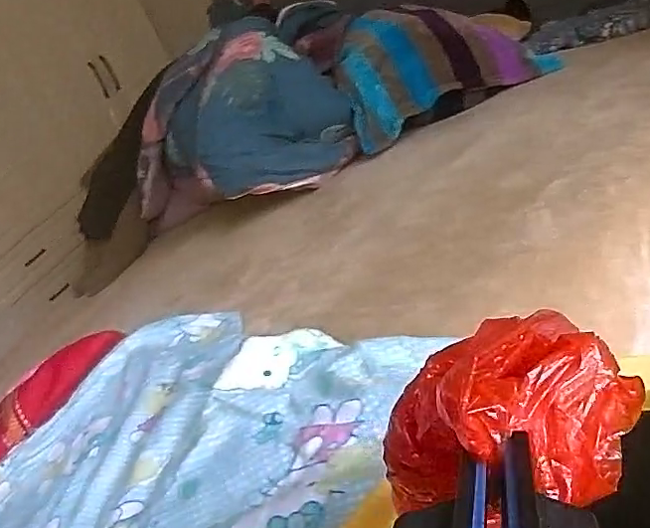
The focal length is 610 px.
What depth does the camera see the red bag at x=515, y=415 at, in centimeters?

approximately 11 centimeters

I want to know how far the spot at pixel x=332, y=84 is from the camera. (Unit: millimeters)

approximately 1213 millimeters

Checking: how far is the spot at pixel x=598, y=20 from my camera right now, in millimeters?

approximately 1147 millimeters

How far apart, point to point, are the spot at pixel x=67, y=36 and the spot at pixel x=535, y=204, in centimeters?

approximately 303 centimeters

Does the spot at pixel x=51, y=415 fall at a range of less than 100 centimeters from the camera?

yep

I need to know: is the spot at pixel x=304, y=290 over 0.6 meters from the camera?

yep

